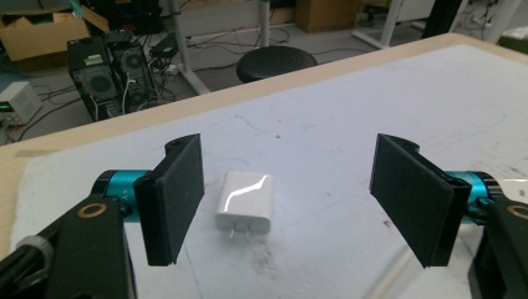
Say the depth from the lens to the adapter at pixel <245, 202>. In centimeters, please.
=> 23.3
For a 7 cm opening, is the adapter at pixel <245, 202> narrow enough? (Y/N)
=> Y
